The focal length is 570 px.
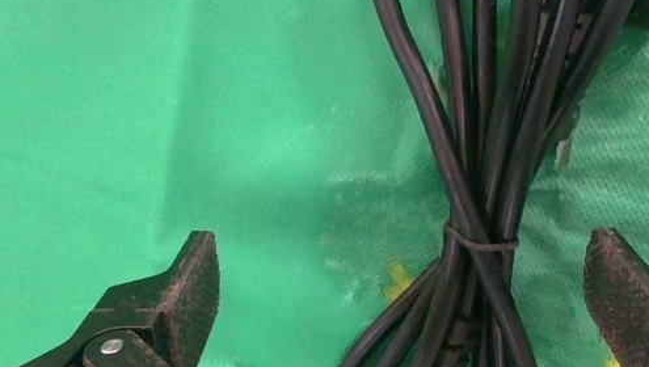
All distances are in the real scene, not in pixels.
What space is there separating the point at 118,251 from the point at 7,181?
0.051 m

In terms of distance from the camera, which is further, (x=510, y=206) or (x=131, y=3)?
(x=131, y=3)

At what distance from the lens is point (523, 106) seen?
0.131 meters

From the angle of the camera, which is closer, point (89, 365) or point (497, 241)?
point (89, 365)

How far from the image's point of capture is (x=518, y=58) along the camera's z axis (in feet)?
0.419

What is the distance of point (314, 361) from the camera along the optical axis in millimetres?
184

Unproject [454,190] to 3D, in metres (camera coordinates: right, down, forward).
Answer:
(0.032, 0.002, 0.140)

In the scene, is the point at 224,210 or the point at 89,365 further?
the point at 224,210

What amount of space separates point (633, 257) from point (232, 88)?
0.122m

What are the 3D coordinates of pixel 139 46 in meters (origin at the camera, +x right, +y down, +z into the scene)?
(-0.058, -0.043, 0.187)

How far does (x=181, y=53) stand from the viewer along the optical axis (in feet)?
0.599

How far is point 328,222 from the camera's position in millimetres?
175

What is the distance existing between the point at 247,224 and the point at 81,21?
85 millimetres

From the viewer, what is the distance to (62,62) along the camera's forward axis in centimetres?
19.8

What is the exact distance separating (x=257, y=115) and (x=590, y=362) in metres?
0.122

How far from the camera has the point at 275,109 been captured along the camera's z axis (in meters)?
0.175

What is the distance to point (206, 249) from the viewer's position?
14.9cm
